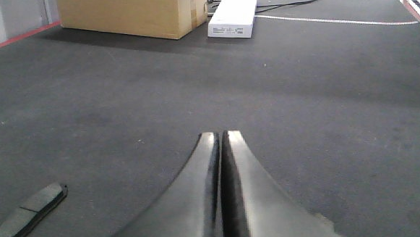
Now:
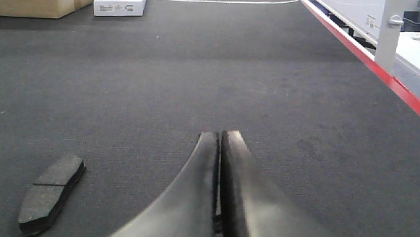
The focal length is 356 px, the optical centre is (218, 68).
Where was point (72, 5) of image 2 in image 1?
[190, 26]
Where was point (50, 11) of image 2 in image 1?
[173, 33]
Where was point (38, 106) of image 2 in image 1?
[166, 137]
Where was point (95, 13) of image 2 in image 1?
[209, 34]
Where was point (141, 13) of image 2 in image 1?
[249, 35]
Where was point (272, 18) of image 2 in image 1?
[385, 45]
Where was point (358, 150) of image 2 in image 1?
out of view
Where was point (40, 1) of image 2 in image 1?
[164, 23]
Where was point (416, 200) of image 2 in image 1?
out of view
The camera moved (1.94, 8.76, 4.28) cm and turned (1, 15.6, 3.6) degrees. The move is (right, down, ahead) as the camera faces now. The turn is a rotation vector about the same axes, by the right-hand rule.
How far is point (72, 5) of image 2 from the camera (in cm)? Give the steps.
Match in image 1: (190, 26)
Lens distortion: small
With the camera's turn undone = (190, 26) rotated by (-1, -15.6, -3.6) degrees = (85, 35)
Shift in y = 35 - 5 = 30 px
Pixels from centre = 35 - 68 = -33 px
Depth = (focal length * move down - pixels from centre * move ahead) / shift = (356 * 8.76 - (-33) * 4.28) / 30 = (3118.56 - (-141.24)) / 30 = 3259.8 / 30 = 108.7 cm
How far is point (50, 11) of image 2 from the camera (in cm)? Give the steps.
Match in image 1: (173, 33)
Lens distortion: small
With the camera's turn undone = (173, 33) rotated by (-1, -15.6, -3.6) degrees = (66, 43)
Shift in y = 43 - 11 = 32 px
Pixels from centre = 43 - 68 = -25 px
Depth = (focal length * move down - pixels from centre * move ahead) / shift = (356 * 8.76 - (-25) * 4.28) / 32 = (3118.56 - (-107)) / 32 = 3225.56 / 32 = 100.8 cm
